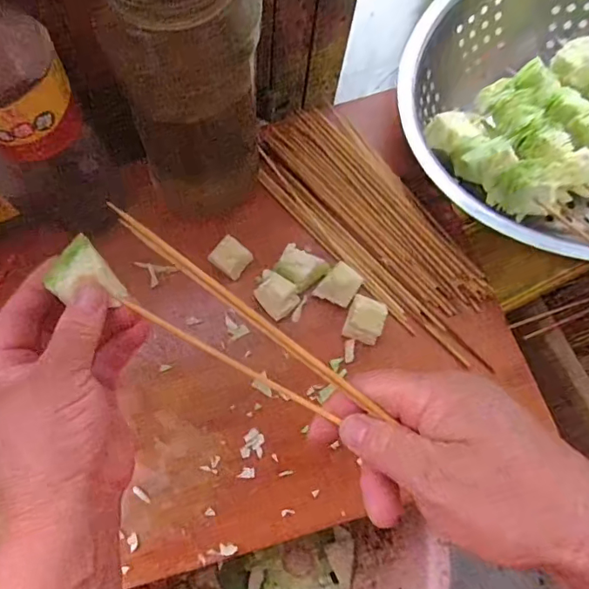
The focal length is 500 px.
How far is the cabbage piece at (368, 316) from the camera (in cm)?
45.1
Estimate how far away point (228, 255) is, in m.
0.467
